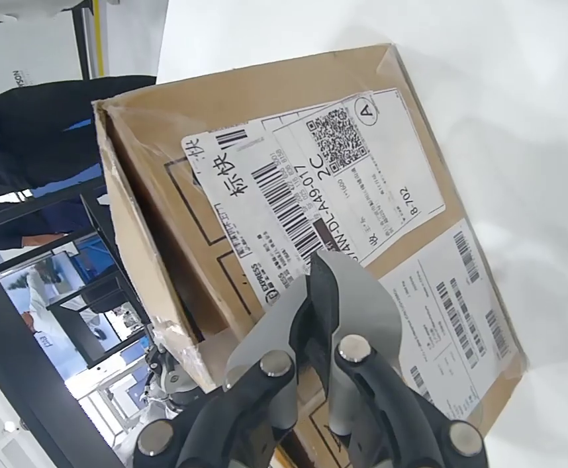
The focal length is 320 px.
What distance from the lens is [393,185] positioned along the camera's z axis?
0.164 metres

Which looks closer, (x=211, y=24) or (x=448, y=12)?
(x=448, y=12)

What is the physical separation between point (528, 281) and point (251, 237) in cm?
16.6

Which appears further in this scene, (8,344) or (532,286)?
(8,344)

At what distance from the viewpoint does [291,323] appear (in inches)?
3.86

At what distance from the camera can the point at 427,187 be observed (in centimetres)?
17.5

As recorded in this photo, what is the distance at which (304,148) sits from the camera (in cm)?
14.5

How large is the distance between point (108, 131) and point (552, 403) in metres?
0.297

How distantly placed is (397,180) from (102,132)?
0.131 meters

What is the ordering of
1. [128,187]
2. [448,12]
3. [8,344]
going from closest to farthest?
[128,187]
[448,12]
[8,344]

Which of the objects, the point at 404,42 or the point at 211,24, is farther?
the point at 211,24

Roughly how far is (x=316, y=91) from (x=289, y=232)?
72 mm

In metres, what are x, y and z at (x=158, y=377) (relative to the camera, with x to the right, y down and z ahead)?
(-0.170, 0.198, 0.439)

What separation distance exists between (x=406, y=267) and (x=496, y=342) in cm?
8.8

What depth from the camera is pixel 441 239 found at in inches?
6.78

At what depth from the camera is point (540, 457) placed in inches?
8.21

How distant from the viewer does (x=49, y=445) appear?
66.0cm

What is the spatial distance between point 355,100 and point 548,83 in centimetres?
8.9

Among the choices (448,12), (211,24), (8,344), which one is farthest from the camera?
(8,344)

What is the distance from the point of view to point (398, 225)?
160 millimetres

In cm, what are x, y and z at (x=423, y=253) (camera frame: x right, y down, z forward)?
(7.5, 1.2, 16.4)

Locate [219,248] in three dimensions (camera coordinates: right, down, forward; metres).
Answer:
(-0.024, 0.007, 0.121)

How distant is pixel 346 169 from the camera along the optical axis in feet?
0.501
